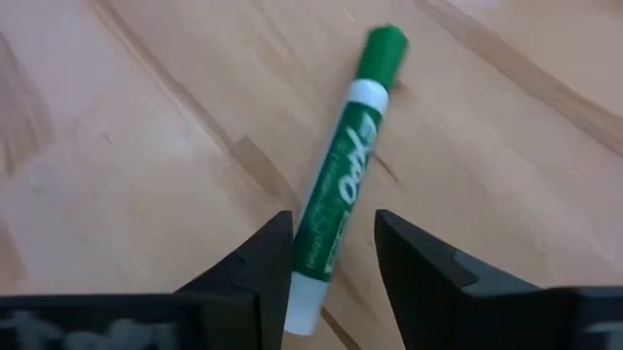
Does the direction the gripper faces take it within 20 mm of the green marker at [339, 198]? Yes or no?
Yes.
